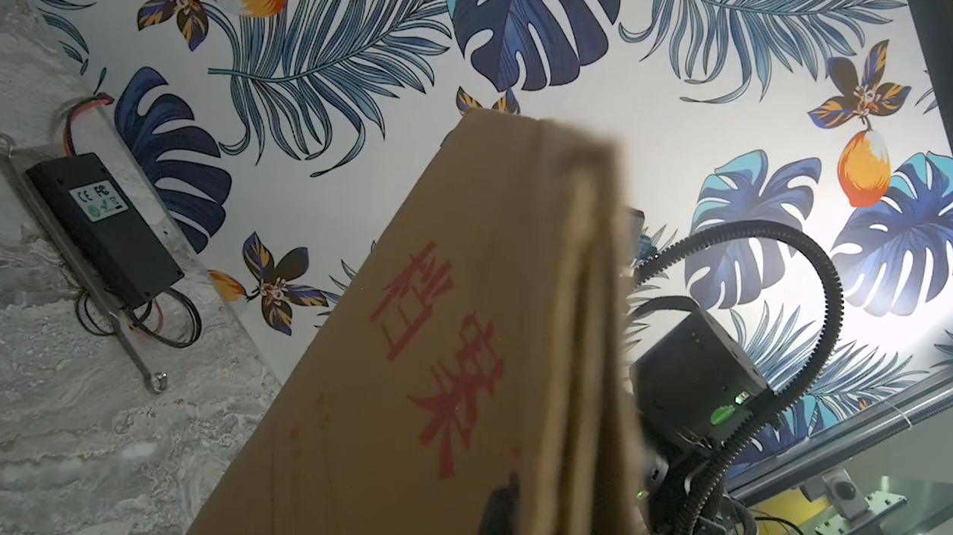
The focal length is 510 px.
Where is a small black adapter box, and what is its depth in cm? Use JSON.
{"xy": [108, 228], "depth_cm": 46.9}
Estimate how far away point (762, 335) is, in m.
0.734
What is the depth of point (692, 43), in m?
0.650
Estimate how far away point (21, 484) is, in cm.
34.3
